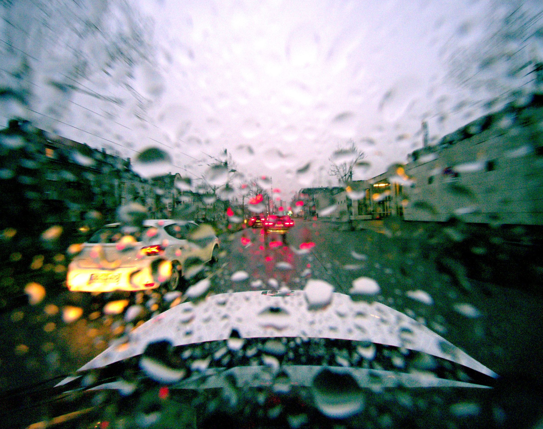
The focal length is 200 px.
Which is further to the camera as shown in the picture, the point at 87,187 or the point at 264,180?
the point at 264,180

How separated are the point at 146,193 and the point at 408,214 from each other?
201 feet

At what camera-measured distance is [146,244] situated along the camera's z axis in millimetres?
3467

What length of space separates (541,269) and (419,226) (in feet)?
38.6

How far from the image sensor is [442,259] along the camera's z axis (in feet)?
18.4

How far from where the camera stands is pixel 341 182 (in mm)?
17649

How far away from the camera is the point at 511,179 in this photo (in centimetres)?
1068

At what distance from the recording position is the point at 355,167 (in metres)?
16.6

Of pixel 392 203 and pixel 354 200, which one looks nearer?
pixel 392 203

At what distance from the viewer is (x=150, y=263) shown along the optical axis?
11.1 feet

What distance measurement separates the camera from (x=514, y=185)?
414 inches

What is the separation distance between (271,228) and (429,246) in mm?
7181

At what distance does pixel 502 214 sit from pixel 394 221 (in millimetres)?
9176

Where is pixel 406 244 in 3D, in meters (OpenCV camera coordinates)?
(5.17, 1.23, 8.02)

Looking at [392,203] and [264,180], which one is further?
[264,180]

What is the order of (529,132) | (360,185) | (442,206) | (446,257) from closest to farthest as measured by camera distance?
(529,132), (446,257), (442,206), (360,185)

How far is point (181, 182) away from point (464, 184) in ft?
257

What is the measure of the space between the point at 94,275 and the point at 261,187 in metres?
38.5

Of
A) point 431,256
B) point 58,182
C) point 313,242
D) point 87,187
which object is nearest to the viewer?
point 431,256

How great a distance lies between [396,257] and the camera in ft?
20.1

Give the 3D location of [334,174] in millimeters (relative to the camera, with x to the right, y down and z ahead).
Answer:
(5330, -3447, 18374)

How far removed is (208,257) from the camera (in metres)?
5.95

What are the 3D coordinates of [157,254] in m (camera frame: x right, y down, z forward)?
(-2.06, 0.71, 3.53)
